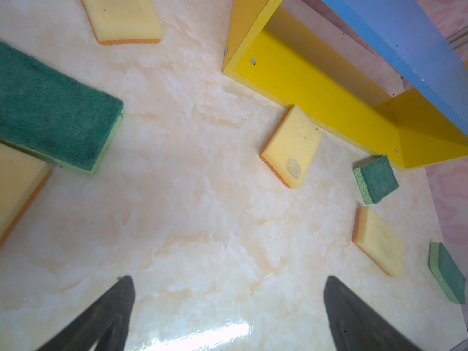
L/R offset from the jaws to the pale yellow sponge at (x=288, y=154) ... 3.6 inches to the right
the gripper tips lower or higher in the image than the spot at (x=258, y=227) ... lower
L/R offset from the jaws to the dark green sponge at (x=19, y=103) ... 6.3 inches to the left
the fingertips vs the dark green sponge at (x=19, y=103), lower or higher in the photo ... lower
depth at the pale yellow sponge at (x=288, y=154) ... 11.1 inches
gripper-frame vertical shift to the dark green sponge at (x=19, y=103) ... 2.6 inches up
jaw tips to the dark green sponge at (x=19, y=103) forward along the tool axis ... 4.0 inches
